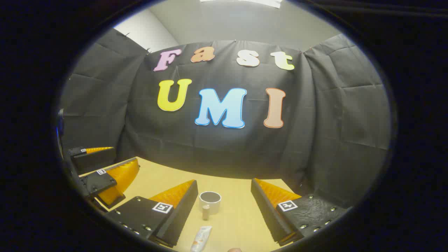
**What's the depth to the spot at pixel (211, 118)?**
I'd say 804 millimeters.

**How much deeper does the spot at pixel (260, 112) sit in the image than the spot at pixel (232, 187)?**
221 millimeters behind.

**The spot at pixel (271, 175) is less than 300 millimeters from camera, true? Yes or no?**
no

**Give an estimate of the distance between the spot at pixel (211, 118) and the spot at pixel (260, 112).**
Roughly 364 millimeters in a straight line.

